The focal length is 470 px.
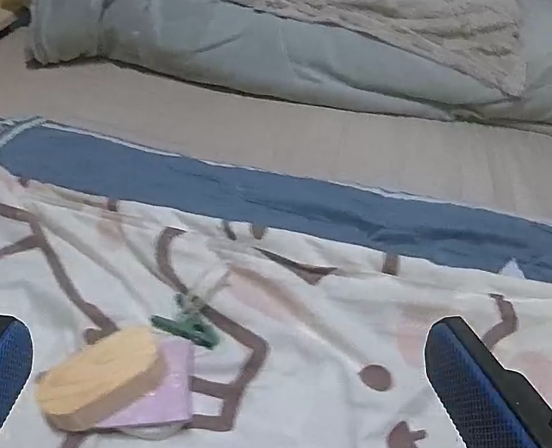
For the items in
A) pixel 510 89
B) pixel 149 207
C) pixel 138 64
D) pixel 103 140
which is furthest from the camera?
pixel 138 64

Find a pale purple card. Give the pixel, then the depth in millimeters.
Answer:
[164, 392], 281 millimeters

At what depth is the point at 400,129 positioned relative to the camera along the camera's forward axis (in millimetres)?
553

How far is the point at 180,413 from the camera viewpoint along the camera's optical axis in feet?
0.889

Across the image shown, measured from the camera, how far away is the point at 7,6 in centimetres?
74.3

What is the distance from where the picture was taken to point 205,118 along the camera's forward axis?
1.816 ft

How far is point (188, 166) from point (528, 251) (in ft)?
1.069

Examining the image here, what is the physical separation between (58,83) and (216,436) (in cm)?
53.6

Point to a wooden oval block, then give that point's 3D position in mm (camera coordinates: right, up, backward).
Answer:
[101, 376], at (-107, -98, -268)

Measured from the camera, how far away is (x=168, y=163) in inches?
17.48

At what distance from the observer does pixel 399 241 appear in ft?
1.244

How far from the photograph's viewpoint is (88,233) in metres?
0.371

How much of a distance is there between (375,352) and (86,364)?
0.194 meters

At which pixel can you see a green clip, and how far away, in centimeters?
[186, 330], 32.4 centimeters

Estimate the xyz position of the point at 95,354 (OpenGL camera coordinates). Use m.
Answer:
(-0.116, -0.087, -0.281)

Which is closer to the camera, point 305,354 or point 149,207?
point 305,354

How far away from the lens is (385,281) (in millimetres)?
332

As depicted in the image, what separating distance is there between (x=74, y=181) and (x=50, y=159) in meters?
0.055

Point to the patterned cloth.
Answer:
(378,422)

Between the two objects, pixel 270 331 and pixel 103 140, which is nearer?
pixel 270 331

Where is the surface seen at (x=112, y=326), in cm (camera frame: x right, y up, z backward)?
(-11.9, -7.8, -32.5)
